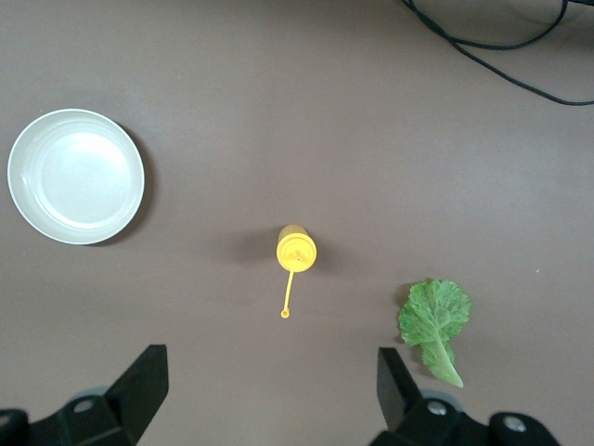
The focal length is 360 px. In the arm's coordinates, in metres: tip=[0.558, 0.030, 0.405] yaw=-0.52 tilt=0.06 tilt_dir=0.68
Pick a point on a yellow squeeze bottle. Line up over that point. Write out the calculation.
Yellow squeeze bottle: pixel (295, 249)
Spot straight below the gripper: (283, 263)
Gap right in the image: about 0.015 m
Gap up in the image: about 0.017 m
Image right, in the arm's axes = (cos(yaw), sin(yaw)) = (cos(-0.52), sin(-0.52)) = (0.868, -0.497)
Image up, in the arm's axes = (-sin(yaw), cos(yaw)) = (0.497, 0.868)
Move = gap right * image right + gap up * image up = 0.015 * (0.868, -0.497) + 0.017 * (0.497, 0.868) = (0.021, 0.007) m
Target = tip + move = (0.558, 0.030) + (0.021, 0.007) = (0.579, 0.037) m
Distance to move = sqrt(0.021^2 + 0.007^2) = 0.022 m
Already lined up (within 0.02 m)? 0.022 >= 0.02, so no
